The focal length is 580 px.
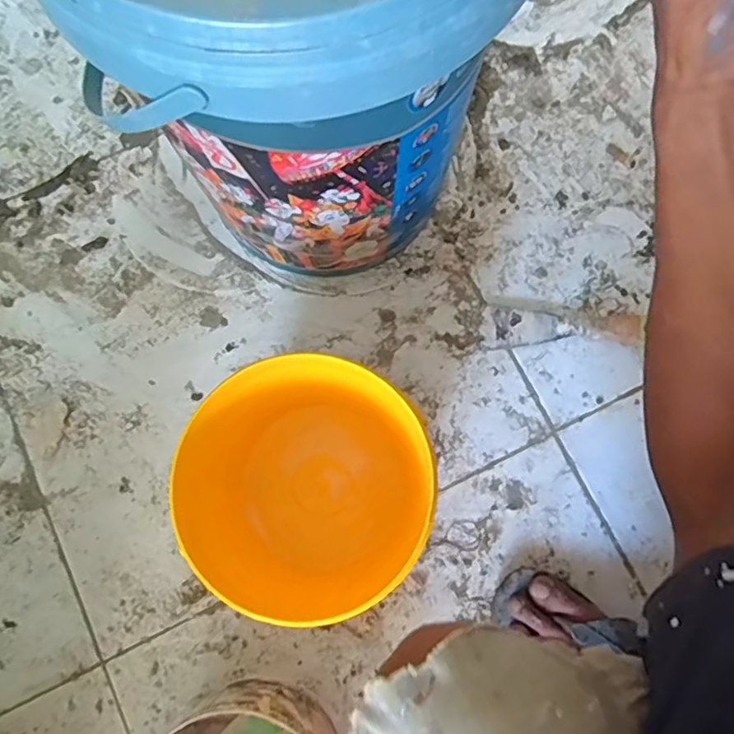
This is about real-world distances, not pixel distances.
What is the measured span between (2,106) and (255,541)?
579mm

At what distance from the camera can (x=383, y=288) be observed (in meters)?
0.63

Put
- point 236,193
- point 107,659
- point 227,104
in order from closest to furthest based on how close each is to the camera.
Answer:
point 227,104
point 236,193
point 107,659

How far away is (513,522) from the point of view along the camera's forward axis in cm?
57.8

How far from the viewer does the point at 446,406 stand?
0.60 metres

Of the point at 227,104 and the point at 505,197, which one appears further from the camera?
the point at 505,197

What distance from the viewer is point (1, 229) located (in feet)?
2.07

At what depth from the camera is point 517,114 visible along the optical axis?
66.7cm

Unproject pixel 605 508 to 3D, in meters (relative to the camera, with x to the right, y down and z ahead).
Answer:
(0.238, 0.142, 0.580)

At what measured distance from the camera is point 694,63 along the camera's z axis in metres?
0.29

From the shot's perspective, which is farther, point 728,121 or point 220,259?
point 220,259

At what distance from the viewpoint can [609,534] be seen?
22.60 inches

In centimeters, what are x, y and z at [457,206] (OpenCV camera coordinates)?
(10.0, -17.9, 64.6)

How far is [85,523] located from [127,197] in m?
0.35

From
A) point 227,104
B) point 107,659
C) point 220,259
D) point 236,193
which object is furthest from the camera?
point 220,259

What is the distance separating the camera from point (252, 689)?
50.6 cm

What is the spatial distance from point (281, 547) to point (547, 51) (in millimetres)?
624

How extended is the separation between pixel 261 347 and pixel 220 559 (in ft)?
0.82

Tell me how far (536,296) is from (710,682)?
1.471ft

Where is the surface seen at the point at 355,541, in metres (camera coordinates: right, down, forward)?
(-0.011, 0.165, 0.551)

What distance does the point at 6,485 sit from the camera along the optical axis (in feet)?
1.90

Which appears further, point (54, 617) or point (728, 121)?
point (54, 617)

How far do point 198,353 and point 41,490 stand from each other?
204mm
